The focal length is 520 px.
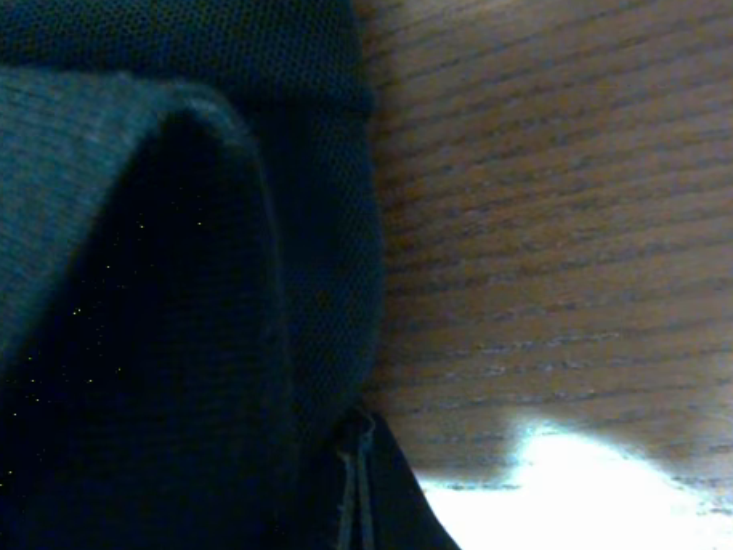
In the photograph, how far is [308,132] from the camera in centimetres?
8.0

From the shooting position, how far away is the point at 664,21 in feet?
0.233

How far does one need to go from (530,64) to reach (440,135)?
0.016 meters

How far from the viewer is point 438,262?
0.284 ft

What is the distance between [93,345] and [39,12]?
47 mm

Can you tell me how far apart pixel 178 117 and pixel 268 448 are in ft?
0.157

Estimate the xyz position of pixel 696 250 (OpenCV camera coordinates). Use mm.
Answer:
(48, -4, 77)

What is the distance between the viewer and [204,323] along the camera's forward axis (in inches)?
2.89

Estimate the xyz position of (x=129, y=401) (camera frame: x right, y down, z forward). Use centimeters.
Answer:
(-3.4, 1.8, 7.4)

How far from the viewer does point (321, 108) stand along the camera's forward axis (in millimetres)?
79

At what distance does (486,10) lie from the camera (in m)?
0.076

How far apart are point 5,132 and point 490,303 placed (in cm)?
7.4

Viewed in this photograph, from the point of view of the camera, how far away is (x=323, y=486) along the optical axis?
0.072 meters

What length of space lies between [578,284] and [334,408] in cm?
4.3

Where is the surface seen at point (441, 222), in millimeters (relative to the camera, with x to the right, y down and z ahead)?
(12, -9, 85)

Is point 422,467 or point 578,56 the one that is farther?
point 422,467

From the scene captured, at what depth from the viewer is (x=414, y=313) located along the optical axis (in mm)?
90

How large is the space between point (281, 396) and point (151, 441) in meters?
0.020

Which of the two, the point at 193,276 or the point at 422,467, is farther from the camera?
the point at 422,467

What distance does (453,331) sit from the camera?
3.49 inches
